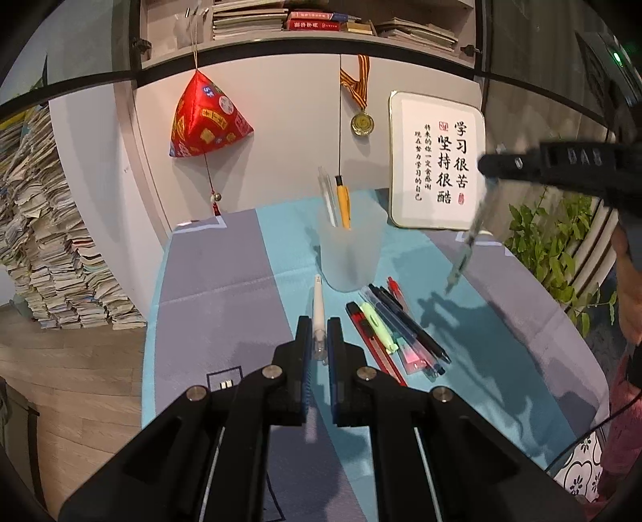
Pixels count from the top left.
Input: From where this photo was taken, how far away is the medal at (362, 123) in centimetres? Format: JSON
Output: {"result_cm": 57.8}
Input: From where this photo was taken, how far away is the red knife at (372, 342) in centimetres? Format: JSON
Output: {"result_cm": 24.3}
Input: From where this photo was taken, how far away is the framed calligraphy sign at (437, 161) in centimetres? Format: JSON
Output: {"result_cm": 36.3}
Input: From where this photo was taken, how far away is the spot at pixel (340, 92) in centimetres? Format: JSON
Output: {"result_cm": 52.1}
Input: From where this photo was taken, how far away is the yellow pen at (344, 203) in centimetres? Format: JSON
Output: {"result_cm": 27.8}
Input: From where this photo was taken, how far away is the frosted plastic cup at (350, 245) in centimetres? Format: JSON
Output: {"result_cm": 25.3}
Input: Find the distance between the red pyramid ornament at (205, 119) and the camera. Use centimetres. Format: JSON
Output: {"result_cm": 36.3}
